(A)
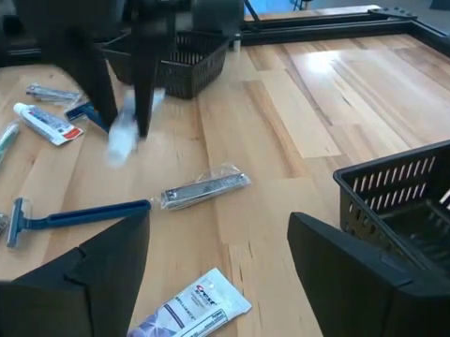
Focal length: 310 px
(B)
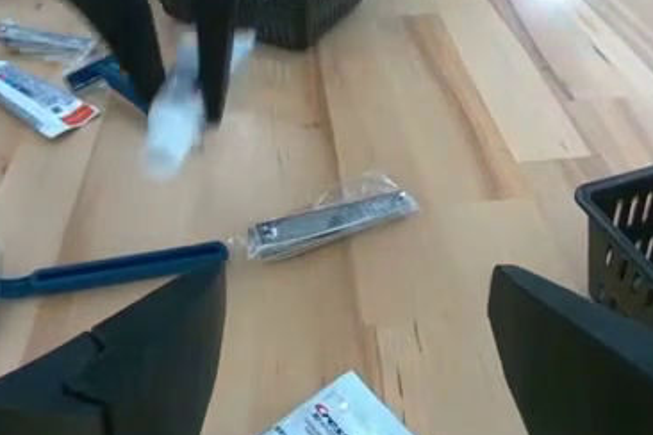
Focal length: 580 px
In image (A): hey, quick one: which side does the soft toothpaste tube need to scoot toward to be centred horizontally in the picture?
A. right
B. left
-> A
